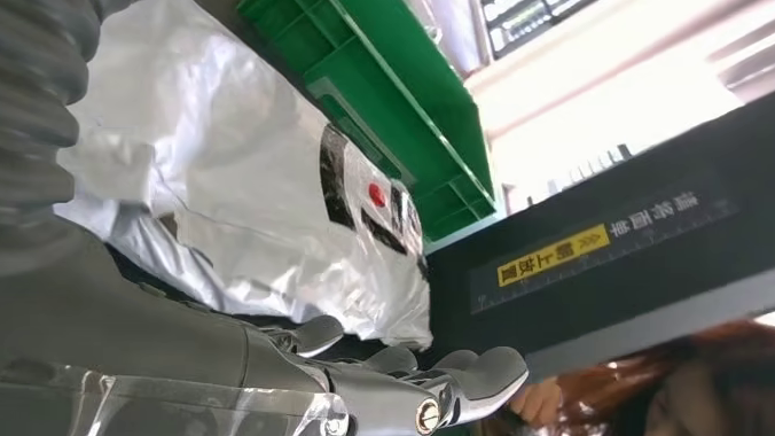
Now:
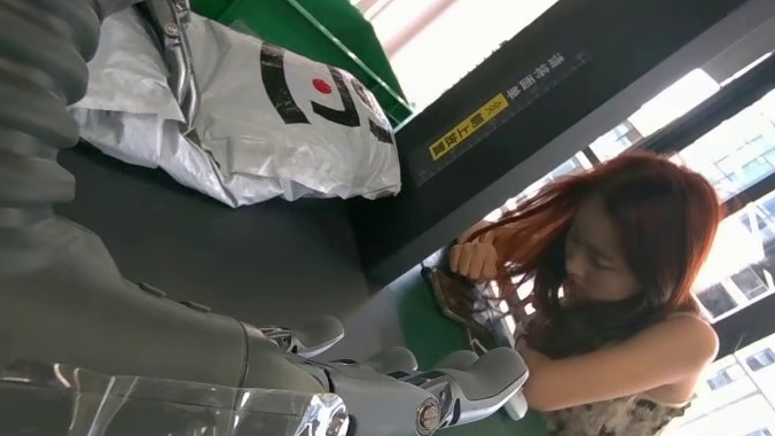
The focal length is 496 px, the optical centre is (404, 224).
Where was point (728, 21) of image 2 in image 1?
out of view
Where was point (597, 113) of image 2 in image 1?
[733, 289]
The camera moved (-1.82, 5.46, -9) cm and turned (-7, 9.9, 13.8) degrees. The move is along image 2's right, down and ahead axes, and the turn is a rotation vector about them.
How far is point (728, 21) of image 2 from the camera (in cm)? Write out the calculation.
In image 1: out of view, so can't triangulate
Estimated depth ≈ 40.0 cm
